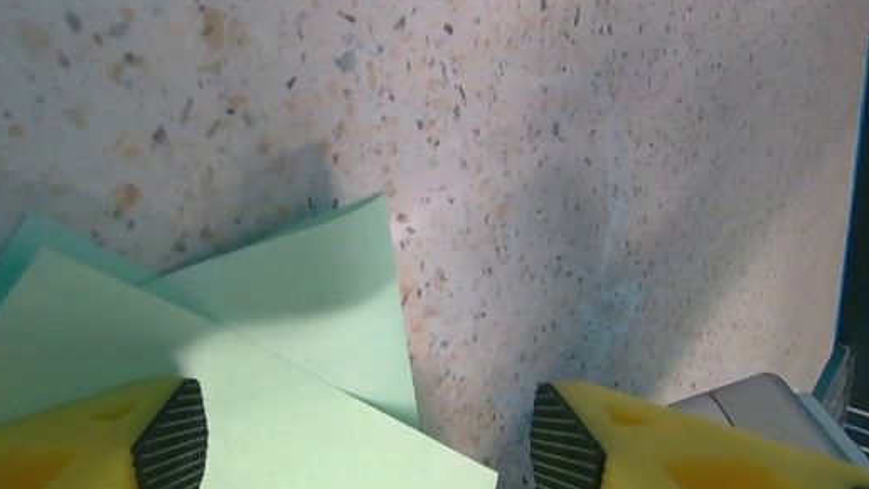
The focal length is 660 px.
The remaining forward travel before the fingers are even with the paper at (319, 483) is 1.0 centimetres.
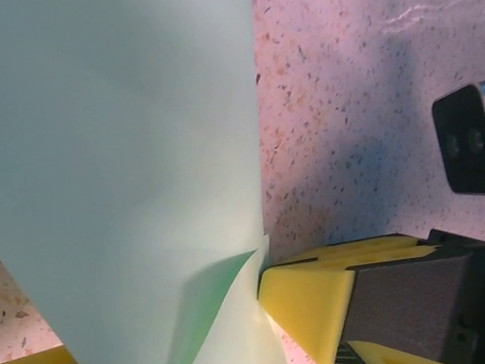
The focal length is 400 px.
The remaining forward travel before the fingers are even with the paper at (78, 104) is 3.2 centimetres.
